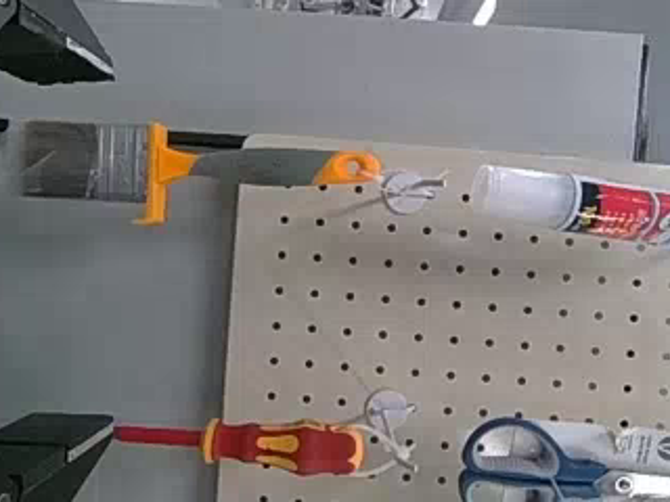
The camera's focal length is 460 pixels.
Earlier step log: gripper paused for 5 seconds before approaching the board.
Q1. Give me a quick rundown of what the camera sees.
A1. A beige pegboard fills the right side, with a paint brush, a red and yellow screwdriver, blue-handled scissors and a white-capped can on or in front of it. Dark gripper fingers show at the left edge, and the background is mostly grey.

Q2. Which is nearer in depth, the point at (181, 160) or pixel (451, 95)?
A2. point at (181, 160)

Q3. Estimate depth: pixel (555, 348). (in cm) Digits only.
A3. 37.0

Q4. Pixel (166, 335) is how far from the camera? (in cm) Digits only.
A4. 40.2

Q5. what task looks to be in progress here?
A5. Picking or hanging tools at a pegboard

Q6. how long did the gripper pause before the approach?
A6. 5 seconds

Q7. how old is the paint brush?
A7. Can't tell its age from a photo.

